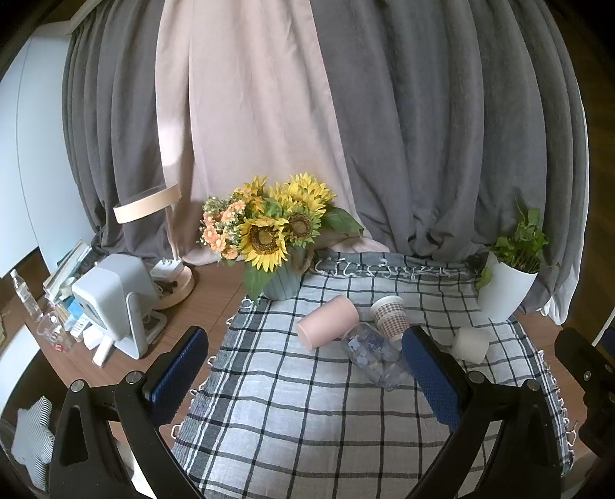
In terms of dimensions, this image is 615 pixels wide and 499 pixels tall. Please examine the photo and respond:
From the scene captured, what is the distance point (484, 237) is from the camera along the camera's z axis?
54.8cm

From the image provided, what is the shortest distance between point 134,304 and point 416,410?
53.6cm

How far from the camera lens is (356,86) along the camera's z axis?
395 mm

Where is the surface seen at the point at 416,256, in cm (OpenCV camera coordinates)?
(31.3, -1.0, 60.9)

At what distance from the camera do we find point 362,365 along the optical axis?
340 millimetres

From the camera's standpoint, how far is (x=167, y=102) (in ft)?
1.47

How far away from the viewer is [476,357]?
32.2 centimetres

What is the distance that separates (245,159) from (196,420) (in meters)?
0.54

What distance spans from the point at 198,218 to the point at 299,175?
376 mm

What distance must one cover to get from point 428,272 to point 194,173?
28.95 inches

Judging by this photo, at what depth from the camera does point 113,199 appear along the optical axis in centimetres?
65.0

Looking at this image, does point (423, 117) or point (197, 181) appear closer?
point (423, 117)

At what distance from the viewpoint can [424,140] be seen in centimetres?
41.5

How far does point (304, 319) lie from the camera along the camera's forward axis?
419mm

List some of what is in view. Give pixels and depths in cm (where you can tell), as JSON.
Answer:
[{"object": "clear patterned glass", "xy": [375, 355]}, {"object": "white cup", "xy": [471, 344], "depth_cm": 33.1}, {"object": "checked paper cup", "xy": [390, 317], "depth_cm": 40.8}, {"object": "pink cup", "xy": [327, 321], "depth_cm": 41.0}, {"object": "sunflower vase", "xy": [279, 284], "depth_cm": 51.5}, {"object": "white plant pot", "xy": [504, 290], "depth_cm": 37.6}]

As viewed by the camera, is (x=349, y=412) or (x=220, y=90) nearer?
(x=349, y=412)

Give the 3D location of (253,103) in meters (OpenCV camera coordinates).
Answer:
(-0.118, -0.360, 0.445)

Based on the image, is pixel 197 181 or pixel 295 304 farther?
pixel 197 181
